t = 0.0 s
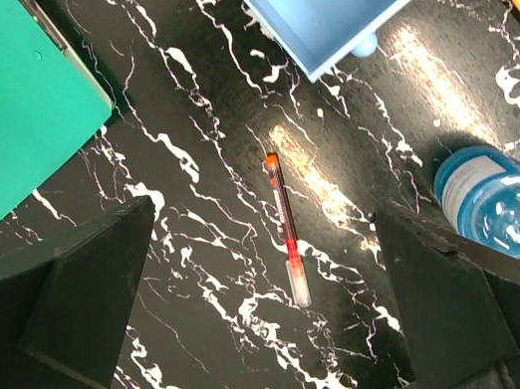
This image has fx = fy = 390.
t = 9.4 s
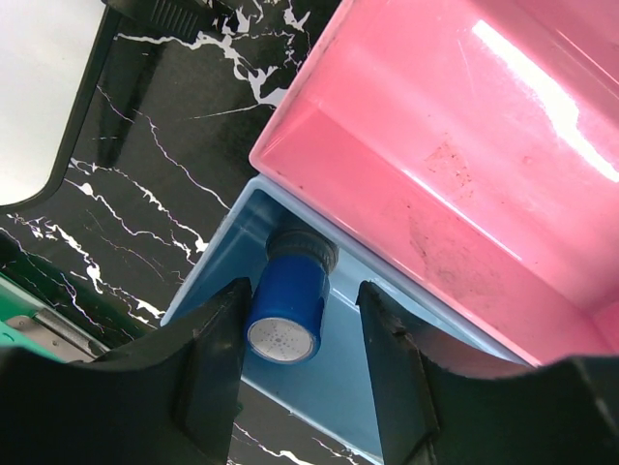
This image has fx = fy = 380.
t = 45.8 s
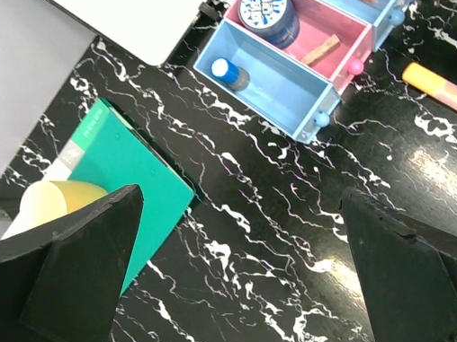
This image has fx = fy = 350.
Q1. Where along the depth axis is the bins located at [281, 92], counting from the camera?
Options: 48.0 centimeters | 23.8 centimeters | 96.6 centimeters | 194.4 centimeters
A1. 48.0 centimeters

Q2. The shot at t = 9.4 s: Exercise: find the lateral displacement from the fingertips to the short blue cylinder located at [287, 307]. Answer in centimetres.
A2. 0.5 centimeters left

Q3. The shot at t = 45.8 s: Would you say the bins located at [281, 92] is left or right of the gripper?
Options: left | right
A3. right

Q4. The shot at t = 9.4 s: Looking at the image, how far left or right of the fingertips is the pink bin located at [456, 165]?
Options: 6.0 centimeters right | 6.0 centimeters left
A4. 6.0 centimeters right

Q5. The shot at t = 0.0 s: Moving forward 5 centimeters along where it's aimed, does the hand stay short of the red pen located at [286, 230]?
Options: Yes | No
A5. Yes

